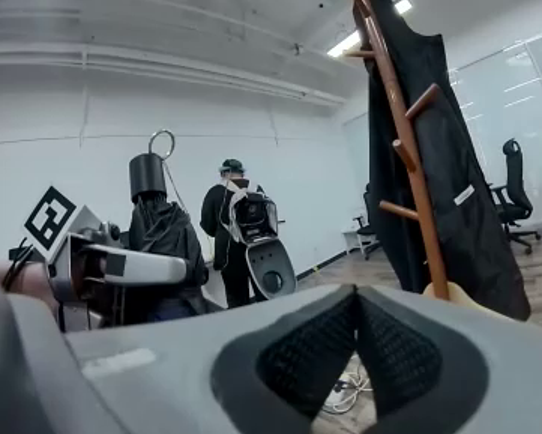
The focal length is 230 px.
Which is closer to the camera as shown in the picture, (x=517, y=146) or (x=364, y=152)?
(x=517, y=146)

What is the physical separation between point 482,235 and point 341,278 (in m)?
2.781

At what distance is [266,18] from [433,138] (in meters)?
3.741

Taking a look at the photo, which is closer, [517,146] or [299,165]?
[517,146]

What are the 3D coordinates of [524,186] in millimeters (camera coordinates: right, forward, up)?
(3164, 1701, 243)

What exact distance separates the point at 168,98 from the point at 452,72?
13.318ft

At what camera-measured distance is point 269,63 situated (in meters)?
3.308

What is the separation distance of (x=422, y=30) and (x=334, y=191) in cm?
322.5

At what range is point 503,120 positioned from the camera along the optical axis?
1.732 metres

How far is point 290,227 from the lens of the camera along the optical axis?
11.546 feet

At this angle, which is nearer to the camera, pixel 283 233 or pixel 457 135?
pixel 457 135

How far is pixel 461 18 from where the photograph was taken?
1697 millimetres

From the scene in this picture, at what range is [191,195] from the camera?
9.517ft

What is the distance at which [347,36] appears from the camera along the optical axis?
2.186 m

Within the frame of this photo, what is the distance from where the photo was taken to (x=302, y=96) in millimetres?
3485

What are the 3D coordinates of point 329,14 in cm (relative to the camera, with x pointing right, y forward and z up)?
(66.1, 255.4, 304.9)

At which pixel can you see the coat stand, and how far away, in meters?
[410,170], 0.396 meters

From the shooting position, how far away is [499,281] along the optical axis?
321mm
